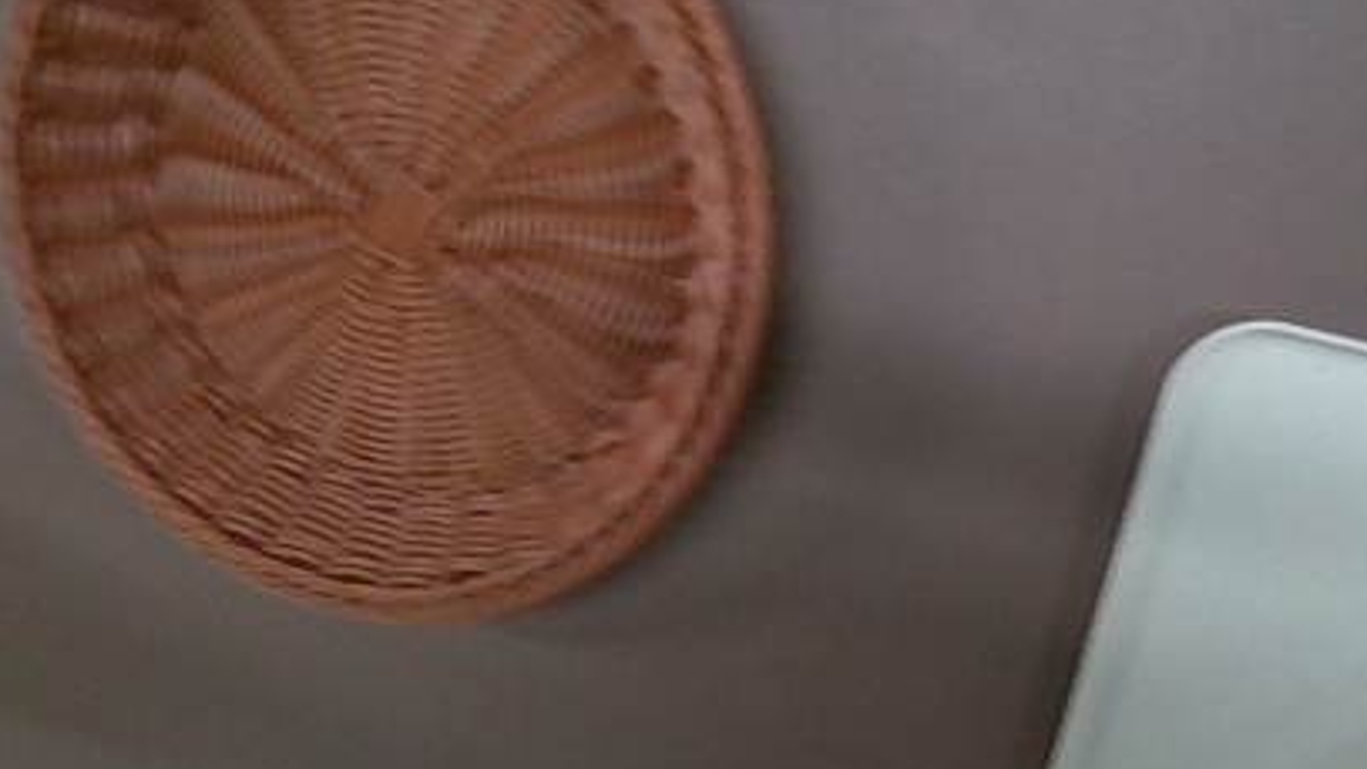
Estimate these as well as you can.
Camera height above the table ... 19.0 in
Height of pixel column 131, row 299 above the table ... 0.9 in
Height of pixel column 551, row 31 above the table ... 0.6 in
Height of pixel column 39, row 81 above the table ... 1.9 in
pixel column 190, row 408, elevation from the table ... 1.0 in
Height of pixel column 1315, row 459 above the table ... 0.0 in
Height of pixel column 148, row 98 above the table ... 0.7 in
